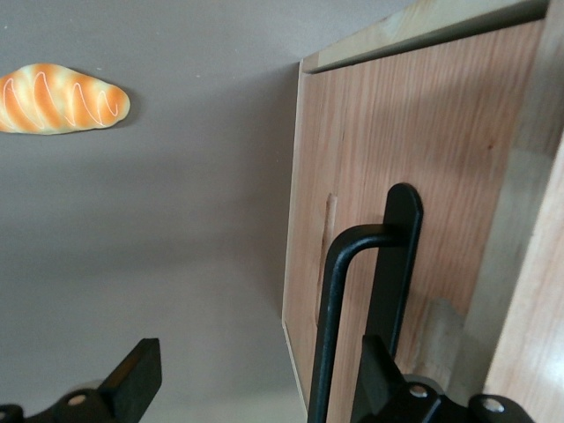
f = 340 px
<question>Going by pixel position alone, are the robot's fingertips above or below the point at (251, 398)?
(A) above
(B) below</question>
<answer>A</answer>
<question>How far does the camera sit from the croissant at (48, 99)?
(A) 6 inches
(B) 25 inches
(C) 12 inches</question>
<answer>C</answer>
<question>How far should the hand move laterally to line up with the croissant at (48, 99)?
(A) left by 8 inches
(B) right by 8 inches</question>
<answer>A</answer>
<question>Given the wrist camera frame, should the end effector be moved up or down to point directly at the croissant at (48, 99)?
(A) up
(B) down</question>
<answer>A</answer>
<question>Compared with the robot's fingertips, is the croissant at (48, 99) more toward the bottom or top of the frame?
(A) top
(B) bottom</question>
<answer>A</answer>
